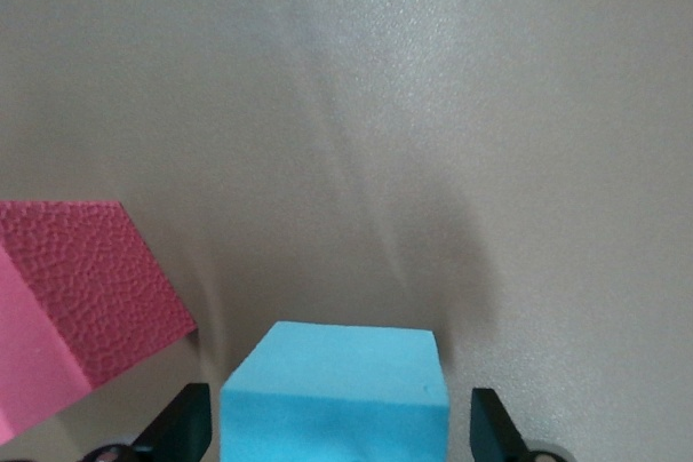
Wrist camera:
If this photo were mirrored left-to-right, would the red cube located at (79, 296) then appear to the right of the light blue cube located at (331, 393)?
yes
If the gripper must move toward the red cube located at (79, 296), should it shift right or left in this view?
left
